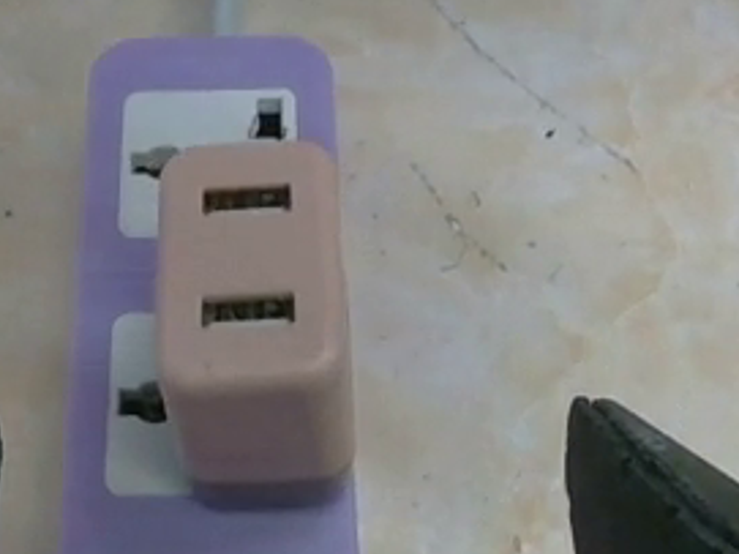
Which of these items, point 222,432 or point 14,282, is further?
point 14,282

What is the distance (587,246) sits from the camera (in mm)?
255

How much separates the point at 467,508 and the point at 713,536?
124 millimetres

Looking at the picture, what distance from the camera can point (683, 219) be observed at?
260 millimetres

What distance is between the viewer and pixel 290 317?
0.518 ft

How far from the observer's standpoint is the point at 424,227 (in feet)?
0.837

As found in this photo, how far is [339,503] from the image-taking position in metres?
0.188

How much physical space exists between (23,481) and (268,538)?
0.203 ft

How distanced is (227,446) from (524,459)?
83 millimetres

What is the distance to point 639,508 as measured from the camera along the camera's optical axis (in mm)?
121

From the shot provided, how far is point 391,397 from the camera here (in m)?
0.235

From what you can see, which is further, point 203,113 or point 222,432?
point 203,113

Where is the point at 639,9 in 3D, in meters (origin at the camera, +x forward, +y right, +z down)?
(0.290, 0.064, -0.064)

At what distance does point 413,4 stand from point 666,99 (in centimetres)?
6.4

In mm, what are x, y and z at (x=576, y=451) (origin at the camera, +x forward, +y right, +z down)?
(146, 25, 21)

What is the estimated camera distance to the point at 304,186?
0.544 feet

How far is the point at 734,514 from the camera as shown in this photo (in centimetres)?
10.8

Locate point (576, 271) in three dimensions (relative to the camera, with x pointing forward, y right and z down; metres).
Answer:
(0.252, 0.043, -0.001)

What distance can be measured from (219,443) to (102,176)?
3.05 inches
